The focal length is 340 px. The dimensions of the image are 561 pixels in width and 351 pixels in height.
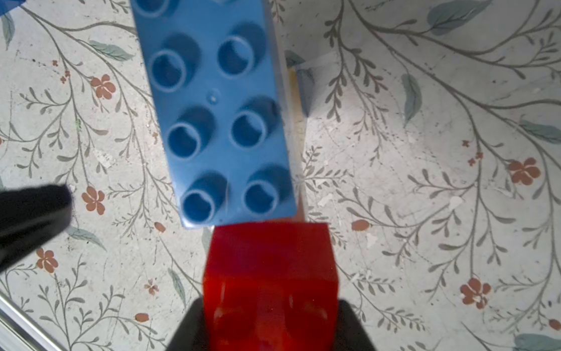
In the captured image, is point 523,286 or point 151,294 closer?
point 523,286

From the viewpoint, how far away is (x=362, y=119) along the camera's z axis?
0.193 meters

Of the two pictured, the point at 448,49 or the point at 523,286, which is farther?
the point at 523,286

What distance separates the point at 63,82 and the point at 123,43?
49mm

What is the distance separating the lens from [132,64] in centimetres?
19.7

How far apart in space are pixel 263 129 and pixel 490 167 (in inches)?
6.64

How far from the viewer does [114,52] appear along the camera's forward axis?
0.643ft

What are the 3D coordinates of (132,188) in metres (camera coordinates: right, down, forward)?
(-0.098, 0.007, 0.225)

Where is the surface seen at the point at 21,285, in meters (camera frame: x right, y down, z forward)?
(-0.195, 0.076, 0.263)

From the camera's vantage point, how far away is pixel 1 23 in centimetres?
19.8

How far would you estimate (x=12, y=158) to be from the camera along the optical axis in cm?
22.8

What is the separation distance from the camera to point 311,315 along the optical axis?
8.2 cm

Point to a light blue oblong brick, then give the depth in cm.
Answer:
(213,81), 7.8 cm

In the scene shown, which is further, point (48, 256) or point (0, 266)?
point (48, 256)

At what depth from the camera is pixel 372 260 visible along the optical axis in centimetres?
22.2

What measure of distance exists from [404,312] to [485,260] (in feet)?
0.190

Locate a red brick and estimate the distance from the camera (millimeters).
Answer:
(268, 284), 80 millimeters

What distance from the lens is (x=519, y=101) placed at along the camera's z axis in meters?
0.180

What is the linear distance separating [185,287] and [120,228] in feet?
0.192
